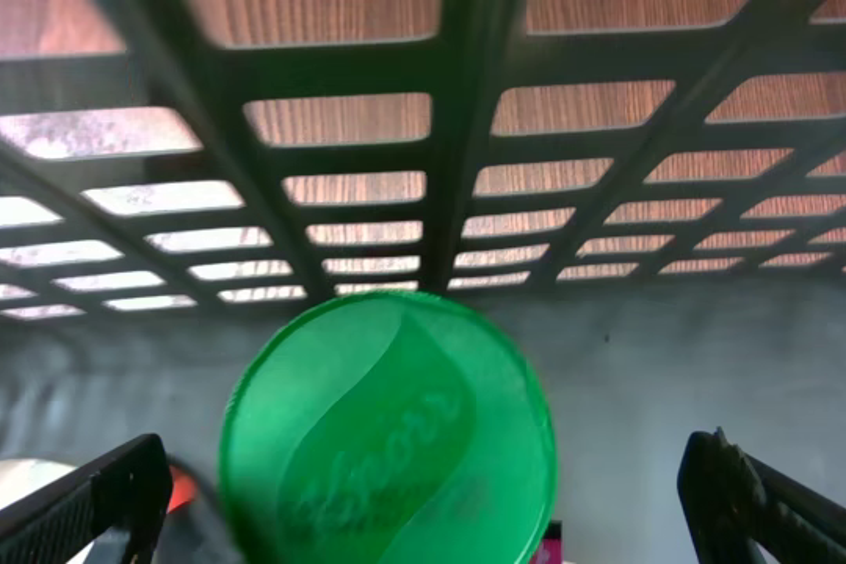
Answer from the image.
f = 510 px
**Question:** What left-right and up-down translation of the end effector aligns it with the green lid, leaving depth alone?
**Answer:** 0.006 metres left, 0.004 metres down

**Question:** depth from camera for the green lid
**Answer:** 0.099 metres

